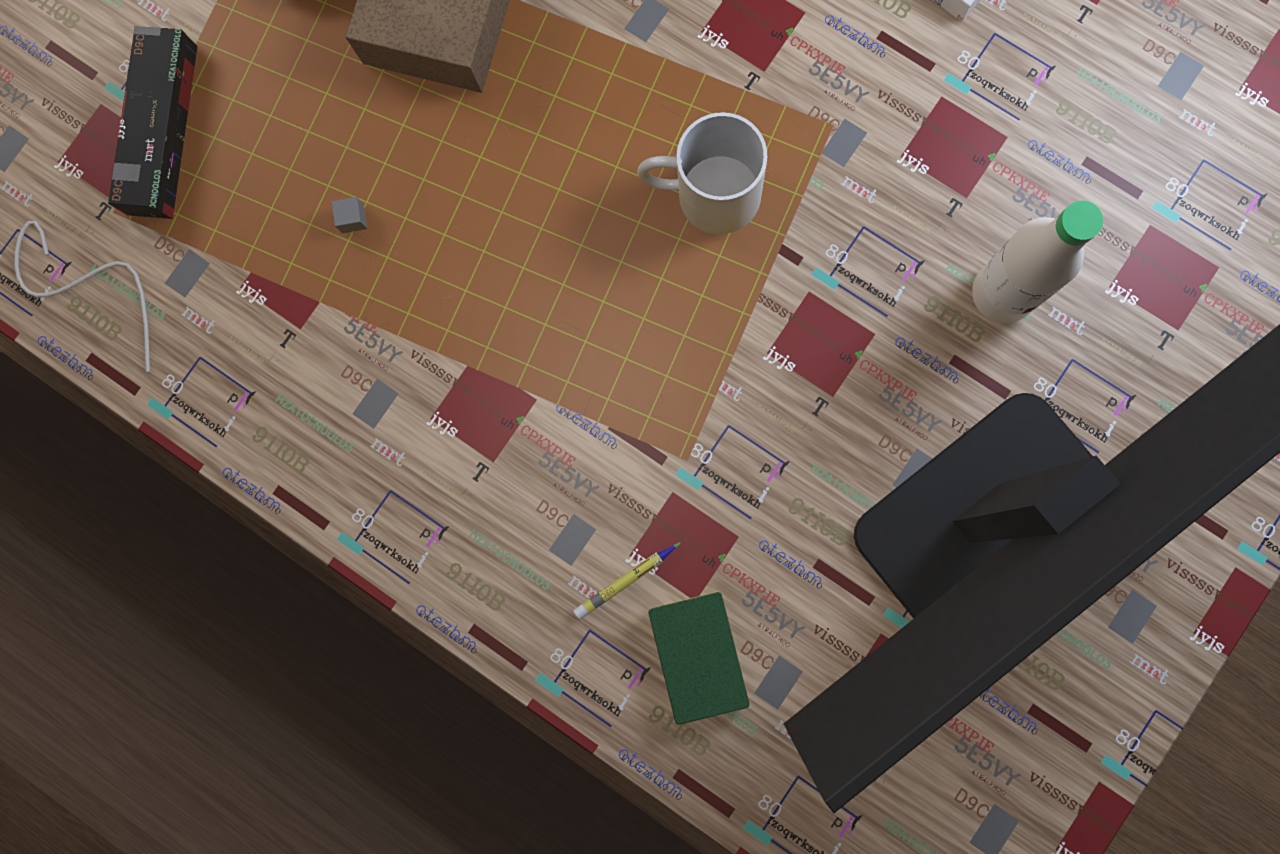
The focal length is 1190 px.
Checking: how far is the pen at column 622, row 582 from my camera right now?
~1.091 m

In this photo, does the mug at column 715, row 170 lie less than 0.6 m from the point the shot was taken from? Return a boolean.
False

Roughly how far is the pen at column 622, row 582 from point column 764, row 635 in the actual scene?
~0.138 m

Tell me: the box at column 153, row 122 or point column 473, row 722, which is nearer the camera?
The box at column 153, row 122

